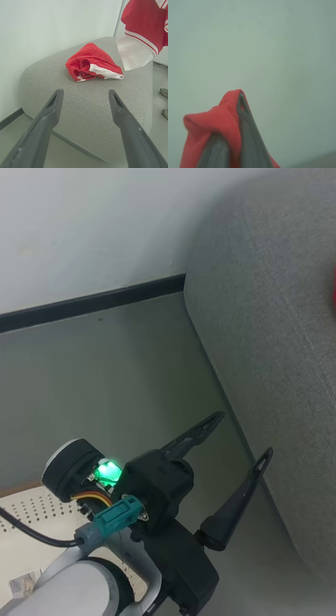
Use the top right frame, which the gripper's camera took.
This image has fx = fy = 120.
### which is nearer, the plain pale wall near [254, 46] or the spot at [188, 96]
the spot at [188, 96]

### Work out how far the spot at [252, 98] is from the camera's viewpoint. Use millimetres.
~584 mm

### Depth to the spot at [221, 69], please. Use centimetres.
~52.9 cm

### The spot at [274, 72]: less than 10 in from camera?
no

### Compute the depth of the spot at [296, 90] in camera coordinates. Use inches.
~26.6 in

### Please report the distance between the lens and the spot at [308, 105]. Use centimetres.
~70.4 cm

